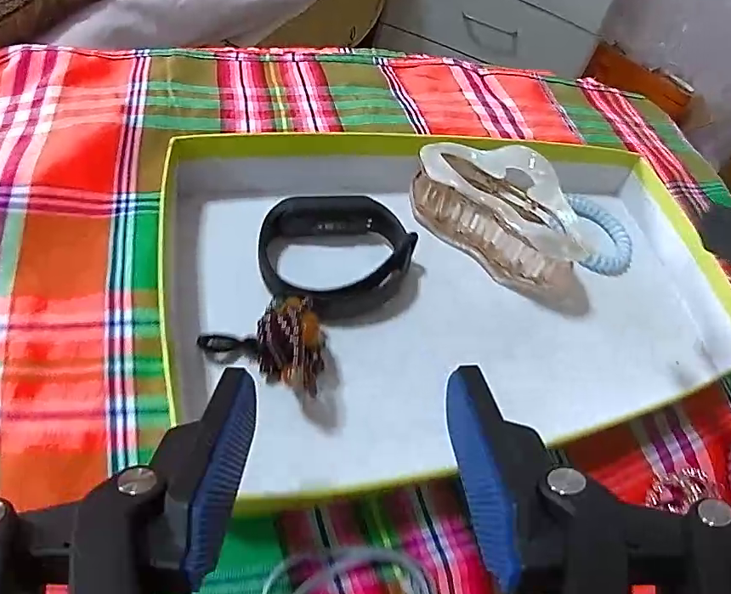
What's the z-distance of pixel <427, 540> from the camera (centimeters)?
Roughly 16.6 cm
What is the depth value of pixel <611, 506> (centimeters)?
Roughly 7.2 cm
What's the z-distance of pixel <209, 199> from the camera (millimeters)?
Roughly 227 mm
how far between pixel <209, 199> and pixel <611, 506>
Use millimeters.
Roughly 205 mm
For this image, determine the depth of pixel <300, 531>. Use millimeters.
Roughly 159 mm
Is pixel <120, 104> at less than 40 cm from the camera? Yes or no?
Yes
